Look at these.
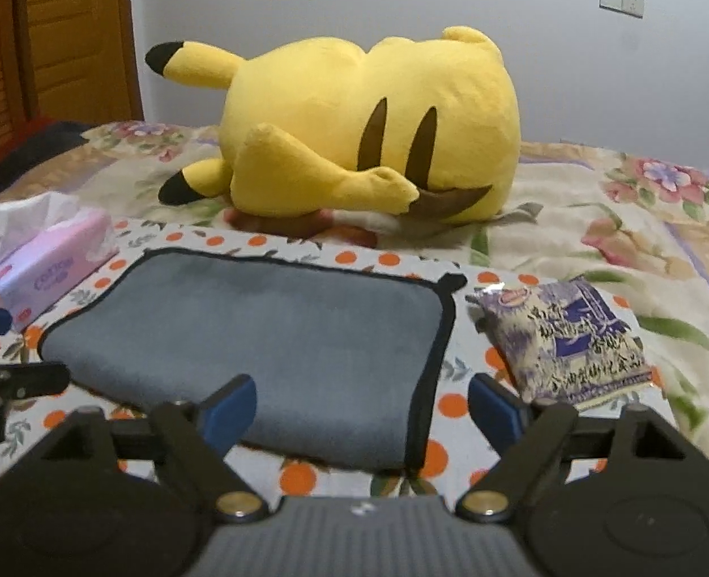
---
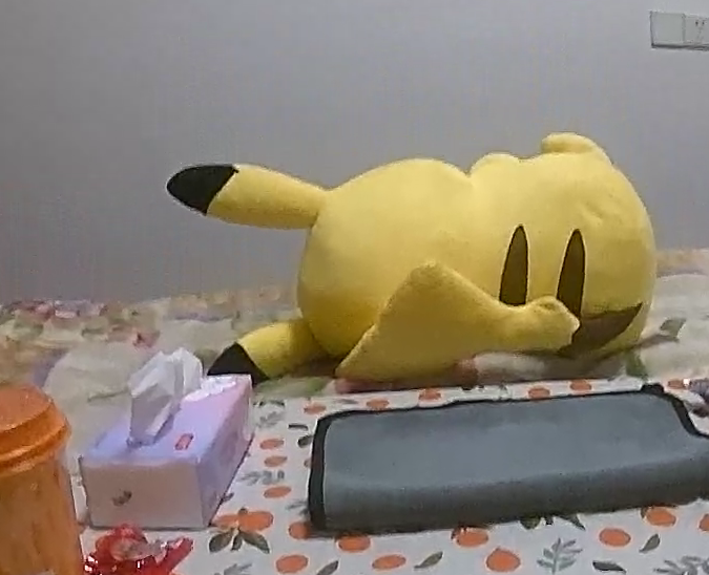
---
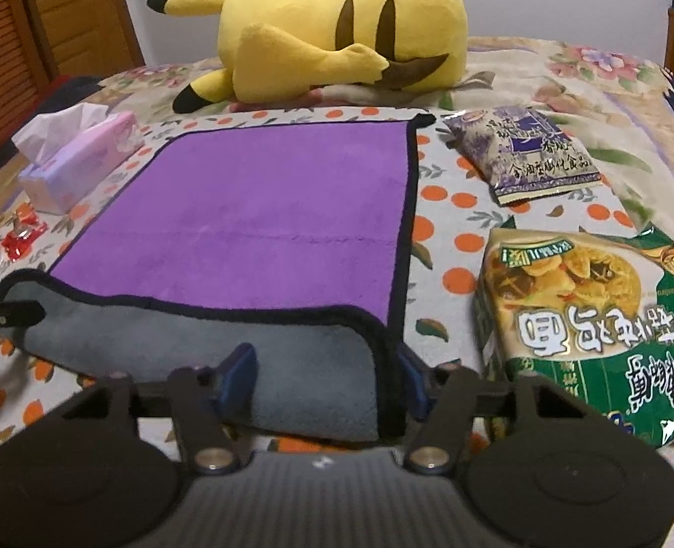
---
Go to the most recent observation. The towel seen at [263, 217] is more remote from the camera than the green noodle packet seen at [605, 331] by 5.6 inches.
